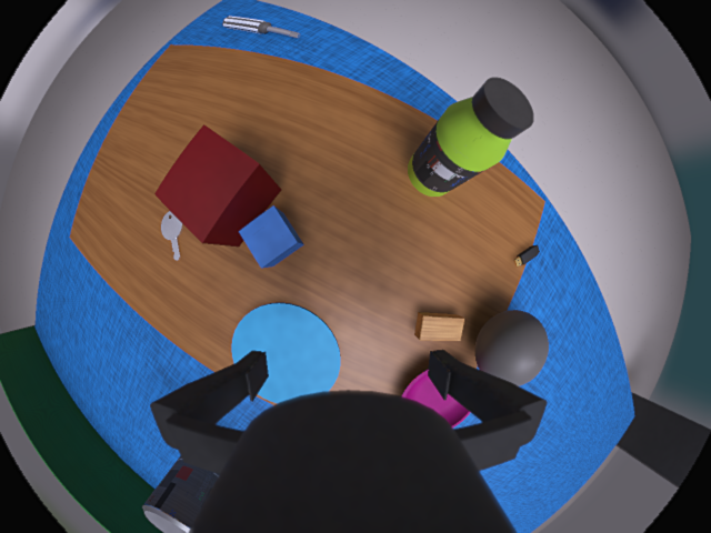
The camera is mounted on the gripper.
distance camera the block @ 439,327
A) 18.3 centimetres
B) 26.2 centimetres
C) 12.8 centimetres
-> A
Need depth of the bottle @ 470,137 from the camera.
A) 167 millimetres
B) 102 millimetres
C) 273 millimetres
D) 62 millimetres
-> B
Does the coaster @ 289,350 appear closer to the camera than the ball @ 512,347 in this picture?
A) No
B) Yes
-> A
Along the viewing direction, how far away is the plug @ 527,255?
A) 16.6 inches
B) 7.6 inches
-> B
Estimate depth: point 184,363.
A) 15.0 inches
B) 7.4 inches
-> B
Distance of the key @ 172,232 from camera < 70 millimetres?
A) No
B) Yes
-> A
